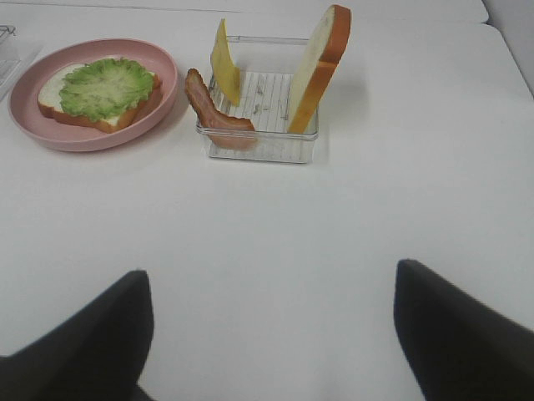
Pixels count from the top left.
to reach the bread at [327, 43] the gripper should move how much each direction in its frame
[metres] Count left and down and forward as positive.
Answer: [-0.067, -0.055, +0.337]
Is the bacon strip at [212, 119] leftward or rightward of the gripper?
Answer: left
